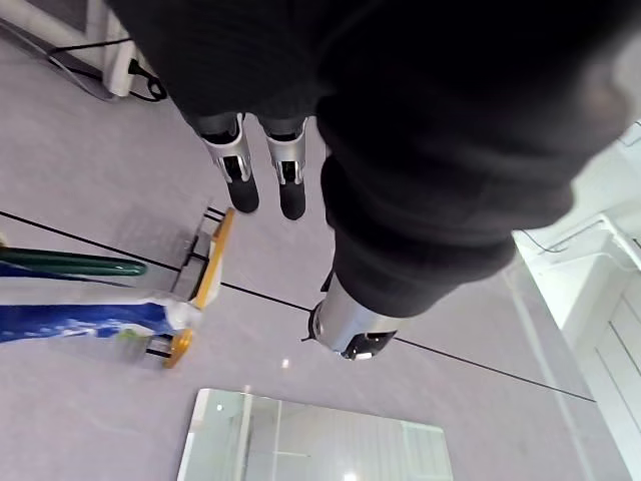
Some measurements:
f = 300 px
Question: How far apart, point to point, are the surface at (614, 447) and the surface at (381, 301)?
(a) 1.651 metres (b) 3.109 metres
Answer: (a) 1.651 metres

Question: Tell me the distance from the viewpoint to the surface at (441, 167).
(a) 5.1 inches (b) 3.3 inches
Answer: (b) 3.3 inches

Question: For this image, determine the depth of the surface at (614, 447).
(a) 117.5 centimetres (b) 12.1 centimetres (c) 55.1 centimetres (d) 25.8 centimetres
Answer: (a) 117.5 centimetres

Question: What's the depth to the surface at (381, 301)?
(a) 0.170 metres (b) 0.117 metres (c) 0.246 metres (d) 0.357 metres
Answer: (a) 0.170 metres

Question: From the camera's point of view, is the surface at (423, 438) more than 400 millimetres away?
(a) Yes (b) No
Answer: (a) Yes

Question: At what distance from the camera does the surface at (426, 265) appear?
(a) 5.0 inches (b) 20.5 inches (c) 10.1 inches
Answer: (a) 5.0 inches

